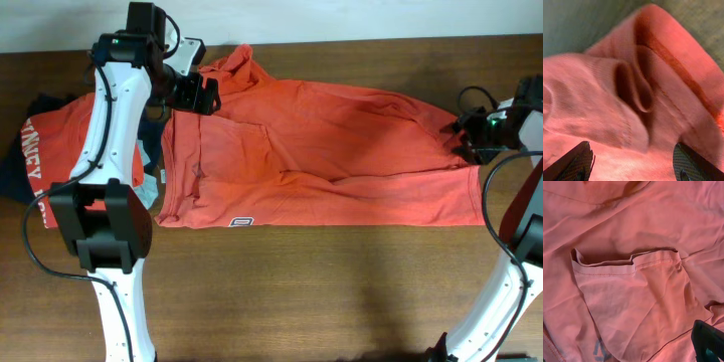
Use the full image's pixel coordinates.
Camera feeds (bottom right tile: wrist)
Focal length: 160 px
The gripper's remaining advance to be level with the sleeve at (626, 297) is 12.7 centimeters.
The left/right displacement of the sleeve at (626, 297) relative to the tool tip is 1.4 centimeters to the right.
